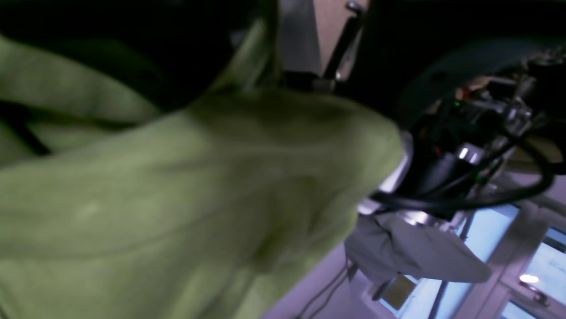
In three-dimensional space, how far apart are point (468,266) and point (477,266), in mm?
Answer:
~32 millimeters
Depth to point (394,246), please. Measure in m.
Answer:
Roughly 0.926 meters from the viewpoint.
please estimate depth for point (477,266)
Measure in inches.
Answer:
Maybe 37.1 inches.
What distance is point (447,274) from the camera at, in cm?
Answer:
Point (447,274) sits about 92.9 centimeters away.
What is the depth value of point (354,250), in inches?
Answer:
38.0 inches from the camera.
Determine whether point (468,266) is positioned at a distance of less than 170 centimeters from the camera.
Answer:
yep
